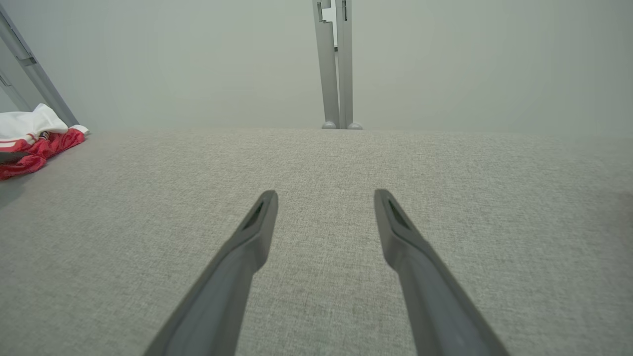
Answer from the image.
If I drew a straight line from the spot at (244,85) to the spot at (559,69), how long would it be?
[A] 34.0 centimeters
[B] 69.7 centimeters
B
distance camera the spot at (139,201)
[A] 41.2 centimeters
[B] 127.7 centimeters
[C] 23.4 centimeters
[D] 72.6 centimeters
C
between the spot at (113,162) and the spot at (200,92) which is further from camera
[A] the spot at (113,162)
[B] the spot at (200,92)
B
Is the spot at (580,296) or is the spot at (244,85) the farther one from the camera?
[A] the spot at (244,85)
[B] the spot at (580,296)
A
Depth to the spot at (207,101), please.
[A] 38.7 centimeters
[B] 71.0 centimeters
B
How far off is the spot at (139,201) from the spot at (207,101)?
[A] 33.9 centimeters
[B] 55.5 centimeters
B
